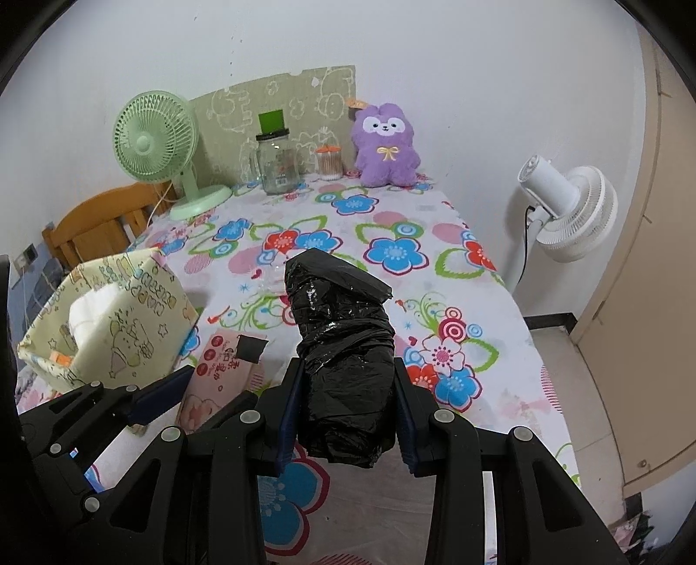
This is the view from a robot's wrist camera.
The camera depth at the point at (371, 491) is 5.5 inches.
Looking through the camera, the point at (245, 213) is about 19.1 inches away.
A string stretched from the point at (371, 491) to the point at (289, 169) would measure 22.1 inches.
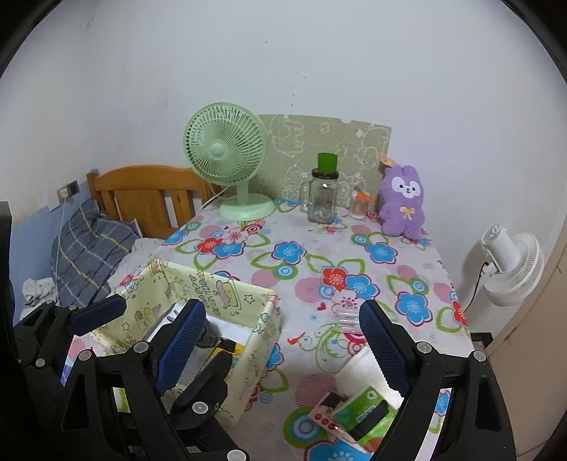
The camera depth at the point at (415, 122) is 19.2 inches.
Looking through the camera, the point at (380, 273) is about 16.5 inches away.
A string stretched from the point at (370, 70) to the point at (295, 323) would measure 26.6 inches.
